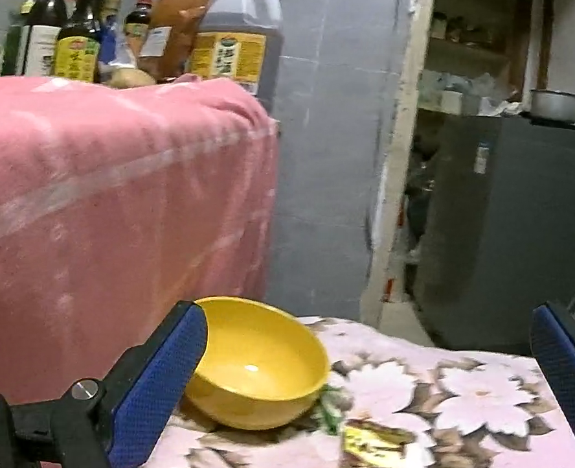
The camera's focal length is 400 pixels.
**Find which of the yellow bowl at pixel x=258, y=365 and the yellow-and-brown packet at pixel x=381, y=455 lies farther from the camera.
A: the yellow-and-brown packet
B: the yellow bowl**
B

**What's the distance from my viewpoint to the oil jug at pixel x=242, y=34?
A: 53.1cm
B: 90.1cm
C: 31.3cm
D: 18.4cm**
A

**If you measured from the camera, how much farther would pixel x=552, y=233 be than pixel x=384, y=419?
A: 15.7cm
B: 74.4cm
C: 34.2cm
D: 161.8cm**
B

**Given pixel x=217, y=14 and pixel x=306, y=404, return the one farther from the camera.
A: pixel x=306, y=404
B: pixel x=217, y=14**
B

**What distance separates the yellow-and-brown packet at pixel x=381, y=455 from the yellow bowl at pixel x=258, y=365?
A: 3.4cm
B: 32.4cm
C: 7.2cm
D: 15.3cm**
D

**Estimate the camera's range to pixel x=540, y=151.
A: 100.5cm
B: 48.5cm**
A

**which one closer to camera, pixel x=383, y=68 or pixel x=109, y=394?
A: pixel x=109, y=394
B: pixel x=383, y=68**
A

